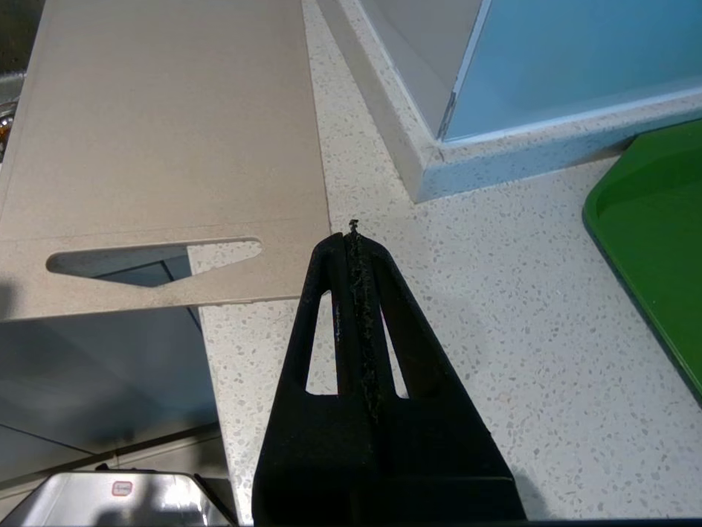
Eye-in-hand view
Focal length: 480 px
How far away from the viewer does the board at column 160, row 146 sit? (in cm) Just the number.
36.3
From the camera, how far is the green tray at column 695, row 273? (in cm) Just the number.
35.3
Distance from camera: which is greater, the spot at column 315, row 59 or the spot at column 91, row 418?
spot at column 91, row 418
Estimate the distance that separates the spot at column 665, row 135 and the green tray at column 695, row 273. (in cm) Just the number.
10.1
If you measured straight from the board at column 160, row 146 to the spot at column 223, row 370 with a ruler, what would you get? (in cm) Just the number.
18.6
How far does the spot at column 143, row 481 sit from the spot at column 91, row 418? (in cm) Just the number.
17.1
